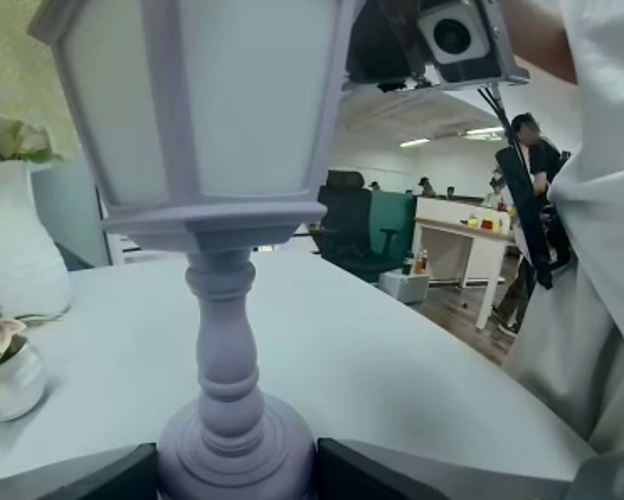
<question>Compute the depth of the surface at x=338, y=207 in camera coordinates.
A. 1127.4 cm B. 2366.1 cm C. 255.9 cm D. 537.2 cm</question>
<answer>C</answer>
<question>What depth would a depth sensor at the camera report for the small lavender lantern-shaped lamp located at x=222, y=105?
A. 2.2 cm B. 3.8 cm C. 6.5 cm D. 1.3 cm</question>
<answer>B</answer>
<question>How far is it from the small lavender lantern-shaped lamp located at x=222, y=105 over to the surface at x=258, y=492?
A. 5.3 cm B. 11.0 cm C. 2.5 cm</question>
<answer>B</answer>
<question>How far away from the viewer does the surface at x=258, y=492 sit?
A. 1.4 cm B. 0.7 cm C. 6.2 cm D. 2.9 cm</question>
<answer>C</answer>
